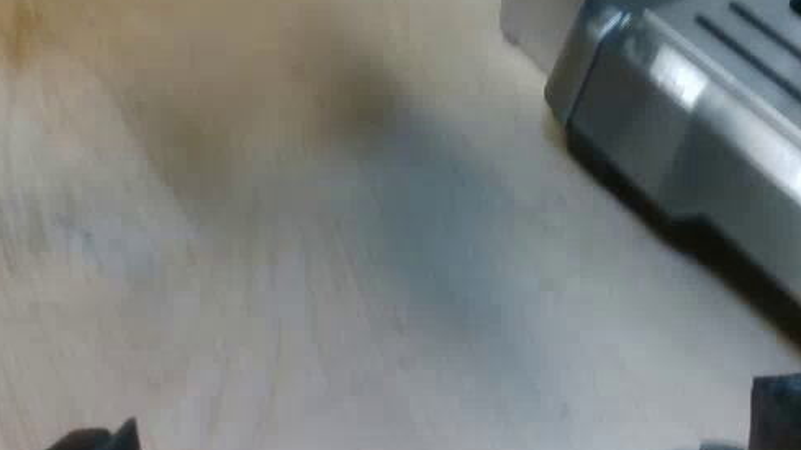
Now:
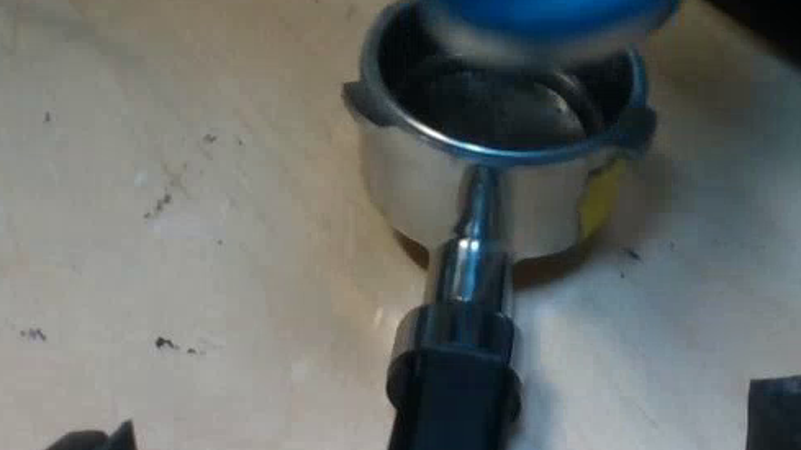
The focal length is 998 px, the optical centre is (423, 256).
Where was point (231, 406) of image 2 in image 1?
out of view
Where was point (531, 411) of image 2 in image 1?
out of view
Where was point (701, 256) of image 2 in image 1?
out of view
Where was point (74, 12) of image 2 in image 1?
[322, 382]
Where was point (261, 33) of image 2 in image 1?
[482, 425]
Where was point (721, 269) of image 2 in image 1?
out of view
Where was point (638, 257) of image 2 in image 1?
out of view
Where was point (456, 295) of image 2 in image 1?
out of view
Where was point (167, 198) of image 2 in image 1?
out of view
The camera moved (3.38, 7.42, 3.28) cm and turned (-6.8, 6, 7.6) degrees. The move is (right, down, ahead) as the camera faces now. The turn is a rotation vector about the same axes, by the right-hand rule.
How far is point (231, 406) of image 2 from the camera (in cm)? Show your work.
Match in image 1: out of view, so can't triangulate
Depth by eye ~ 20.3 cm
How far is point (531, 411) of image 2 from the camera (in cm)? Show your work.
Match in image 1: out of view, so can't triangulate
Depth by eye ~ 20.4 cm
